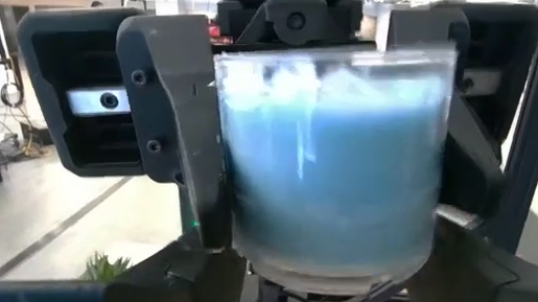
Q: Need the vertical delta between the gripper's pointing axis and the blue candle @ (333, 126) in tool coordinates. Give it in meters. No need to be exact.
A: 0.04 m up.
